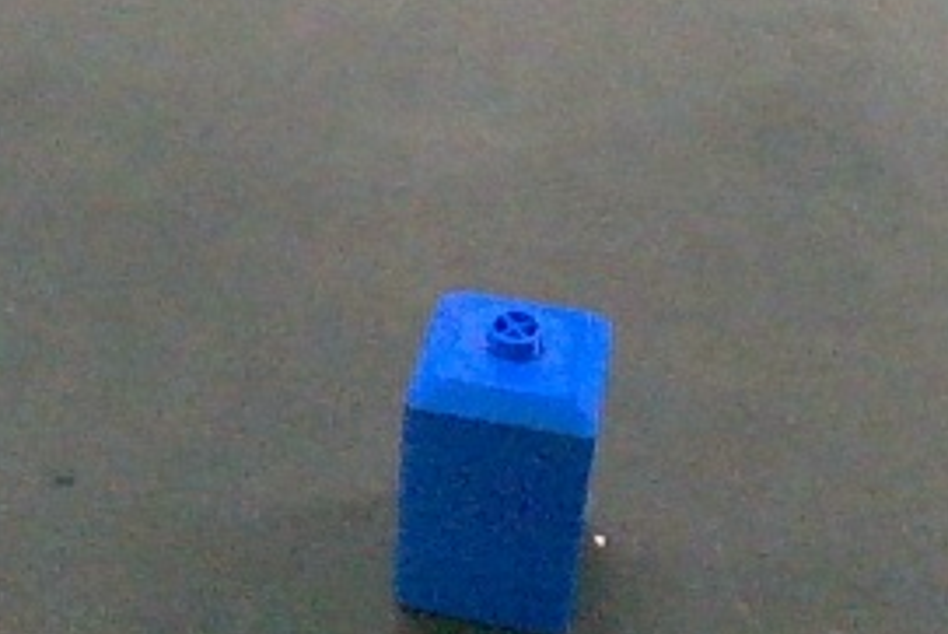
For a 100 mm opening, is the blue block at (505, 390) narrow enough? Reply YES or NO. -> YES.
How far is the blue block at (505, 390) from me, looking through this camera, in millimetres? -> 328
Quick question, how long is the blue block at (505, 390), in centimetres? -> 8
